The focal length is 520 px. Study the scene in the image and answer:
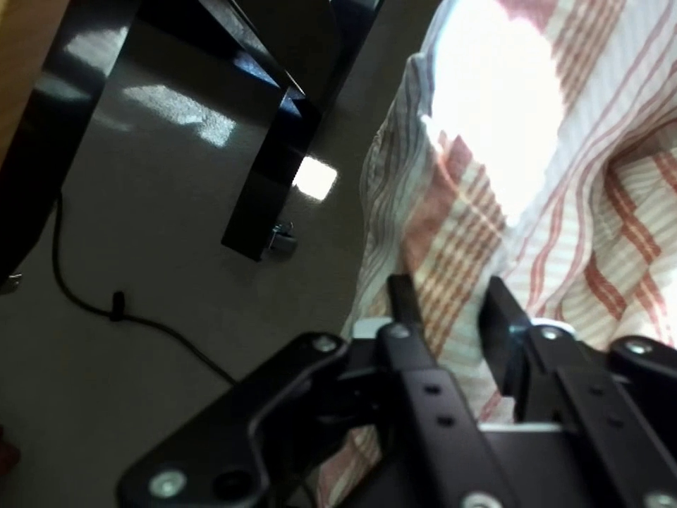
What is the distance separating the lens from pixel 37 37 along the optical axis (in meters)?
0.23

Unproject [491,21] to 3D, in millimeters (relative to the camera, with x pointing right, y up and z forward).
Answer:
(47, 72, 159)

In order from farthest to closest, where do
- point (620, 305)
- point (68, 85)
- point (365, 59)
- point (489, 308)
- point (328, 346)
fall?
1. point (365, 59)
2. point (68, 85)
3. point (620, 305)
4. point (489, 308)
5. point (328, 346)

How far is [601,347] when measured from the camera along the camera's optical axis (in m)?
0.21

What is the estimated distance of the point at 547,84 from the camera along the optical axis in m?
0.16

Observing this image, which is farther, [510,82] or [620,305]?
[620,305]

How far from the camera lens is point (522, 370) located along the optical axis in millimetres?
123

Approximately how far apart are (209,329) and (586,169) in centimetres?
93.5

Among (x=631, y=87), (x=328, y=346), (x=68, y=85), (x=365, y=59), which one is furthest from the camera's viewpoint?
(x=365, y=59)

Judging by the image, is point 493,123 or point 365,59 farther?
point 365,59

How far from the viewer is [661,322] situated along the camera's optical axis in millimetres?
199

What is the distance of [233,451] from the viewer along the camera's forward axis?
0.09m

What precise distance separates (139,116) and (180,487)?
1048mm

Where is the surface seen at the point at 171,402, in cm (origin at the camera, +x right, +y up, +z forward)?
(-33.9, -30.2, 105.7)

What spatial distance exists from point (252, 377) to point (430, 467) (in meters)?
0.05

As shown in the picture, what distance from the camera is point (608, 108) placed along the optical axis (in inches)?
6.98

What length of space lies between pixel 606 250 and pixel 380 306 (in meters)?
0.12

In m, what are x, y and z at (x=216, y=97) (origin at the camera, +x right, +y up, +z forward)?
(-0.231, 0.298, 0.993)

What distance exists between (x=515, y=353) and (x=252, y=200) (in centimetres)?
86.9

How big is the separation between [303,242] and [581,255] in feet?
2.69

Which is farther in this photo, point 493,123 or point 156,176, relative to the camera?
point 156,176

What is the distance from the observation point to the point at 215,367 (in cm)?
104.0

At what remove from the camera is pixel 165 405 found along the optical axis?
3.473 ft
